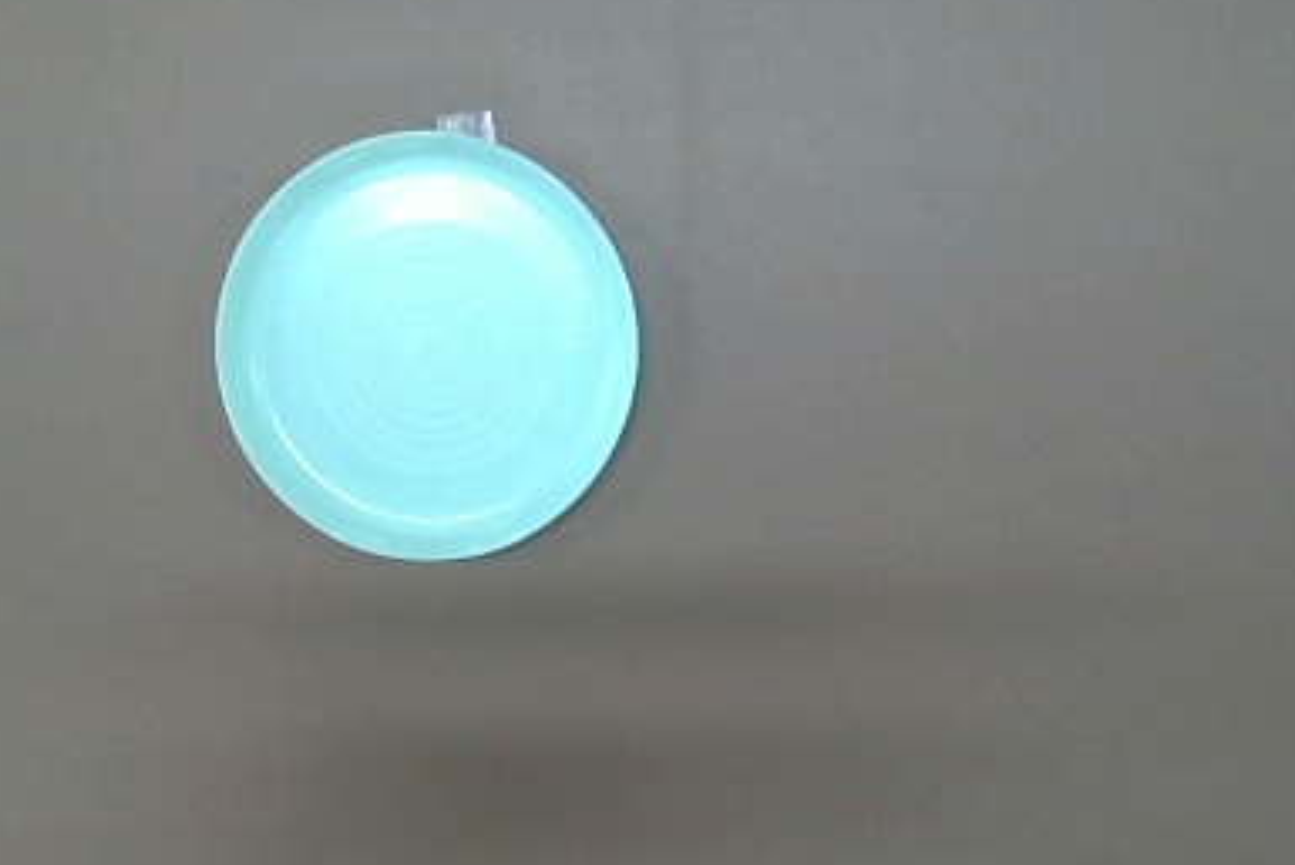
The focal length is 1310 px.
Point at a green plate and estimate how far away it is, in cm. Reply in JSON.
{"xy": [428, 351], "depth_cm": 58.2}
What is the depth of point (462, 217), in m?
0.572
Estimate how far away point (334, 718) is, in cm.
61.8
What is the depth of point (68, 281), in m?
0.593
